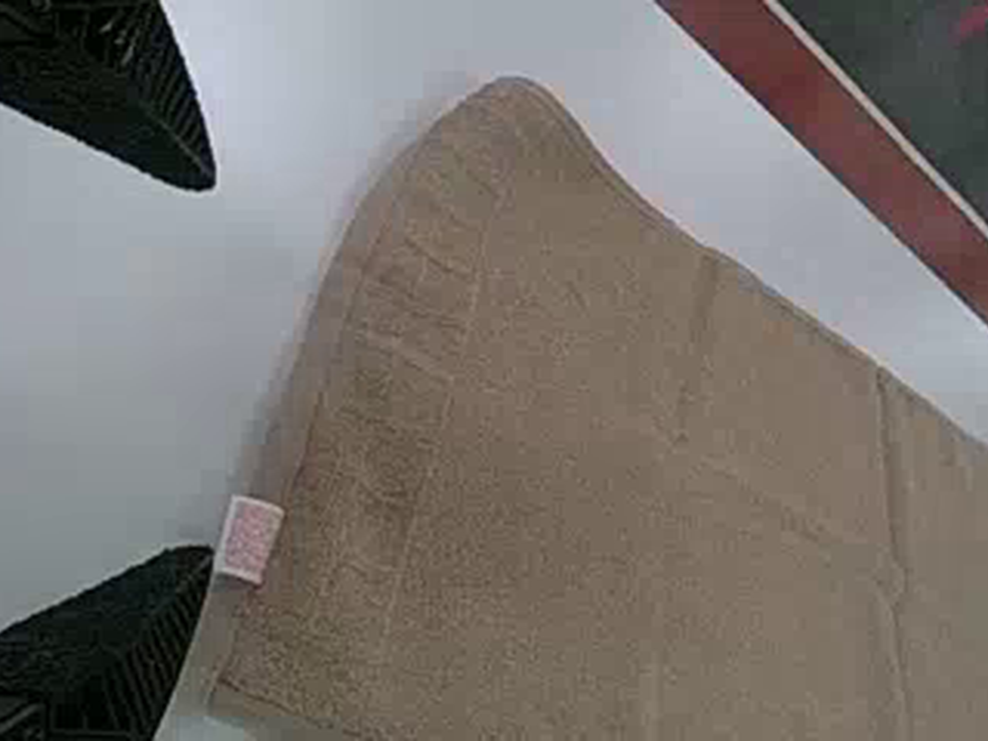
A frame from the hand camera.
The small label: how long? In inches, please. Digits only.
1.0
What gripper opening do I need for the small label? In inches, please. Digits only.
0.7
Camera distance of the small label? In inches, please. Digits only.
9.4
